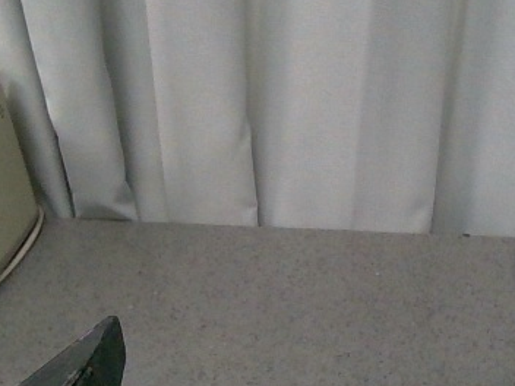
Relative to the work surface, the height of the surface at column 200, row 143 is 10.4 cm.
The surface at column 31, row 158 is 7.5 cm above the work surface.
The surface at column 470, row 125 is 11.9 cm above the work surface.
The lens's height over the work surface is 35.6 cm.
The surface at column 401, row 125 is 12.4 cm above the work surface.
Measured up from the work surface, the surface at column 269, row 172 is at 6.3 cm.
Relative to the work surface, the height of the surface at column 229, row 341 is 0.0 cm.
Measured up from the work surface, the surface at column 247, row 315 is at 0.0 cm.
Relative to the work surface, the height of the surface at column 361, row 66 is 18.4 cm.
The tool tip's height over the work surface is 28.5 cm.
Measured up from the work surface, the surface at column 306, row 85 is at 16.3 cm.
